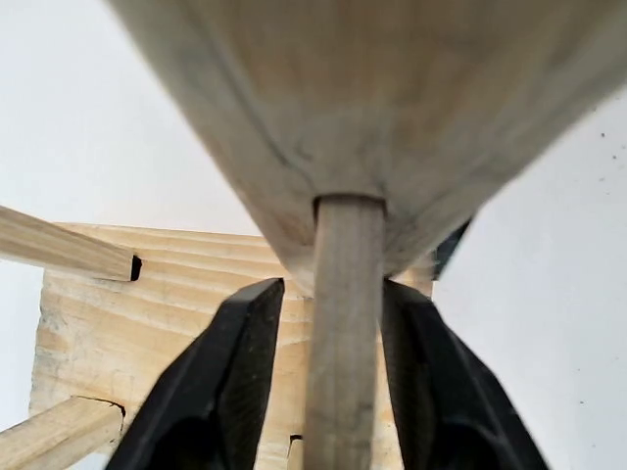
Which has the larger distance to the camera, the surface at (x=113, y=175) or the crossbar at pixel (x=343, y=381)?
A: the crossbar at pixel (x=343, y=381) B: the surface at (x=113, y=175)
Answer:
B: the surface at (x=113, y=175)
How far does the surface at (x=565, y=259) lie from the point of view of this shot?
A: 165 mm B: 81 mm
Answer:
A: 165 mm
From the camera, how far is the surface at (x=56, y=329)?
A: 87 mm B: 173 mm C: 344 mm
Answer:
B: 173 mm
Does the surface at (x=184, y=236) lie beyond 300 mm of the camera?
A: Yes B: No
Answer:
B: No
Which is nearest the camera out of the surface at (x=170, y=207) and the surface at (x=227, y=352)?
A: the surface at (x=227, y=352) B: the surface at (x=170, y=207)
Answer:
A: the surface at (x=227, y=352)
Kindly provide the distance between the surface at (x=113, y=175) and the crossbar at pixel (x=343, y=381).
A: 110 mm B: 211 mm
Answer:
B: 211 mm
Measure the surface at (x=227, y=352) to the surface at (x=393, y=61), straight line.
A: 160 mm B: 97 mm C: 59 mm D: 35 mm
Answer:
C: 59 mm
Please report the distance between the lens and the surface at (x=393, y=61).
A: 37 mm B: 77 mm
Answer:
A: 37 mm
